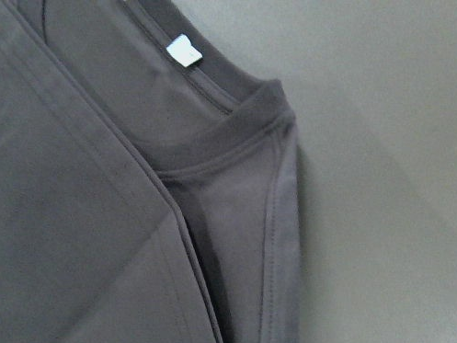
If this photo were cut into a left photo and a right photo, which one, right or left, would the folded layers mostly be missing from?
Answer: Right.
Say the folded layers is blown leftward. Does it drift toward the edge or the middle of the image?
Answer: The edge.
